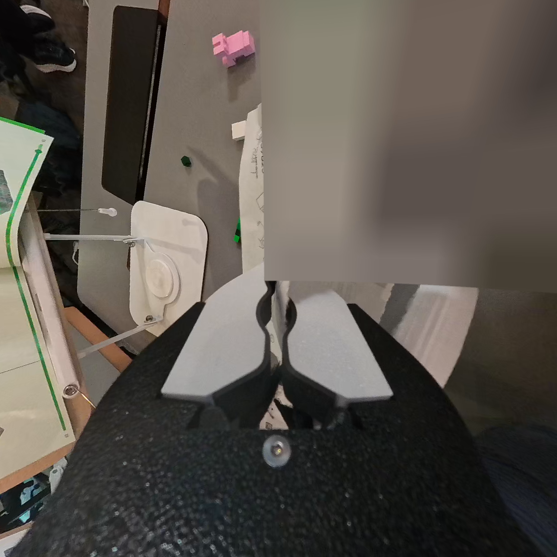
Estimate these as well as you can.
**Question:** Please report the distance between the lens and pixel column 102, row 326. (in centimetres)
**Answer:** ~55.5 centimetres.

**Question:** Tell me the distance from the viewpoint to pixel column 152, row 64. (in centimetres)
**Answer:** ~33.3 centimetres.

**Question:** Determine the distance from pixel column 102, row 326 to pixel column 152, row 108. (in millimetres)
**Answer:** ~469 millimetres.

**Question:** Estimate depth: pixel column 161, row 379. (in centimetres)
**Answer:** ~6.6 centimetres.

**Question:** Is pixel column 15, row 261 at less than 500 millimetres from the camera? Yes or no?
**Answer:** Yes.

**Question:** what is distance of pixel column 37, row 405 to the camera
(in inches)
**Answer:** ~9.3 inches.

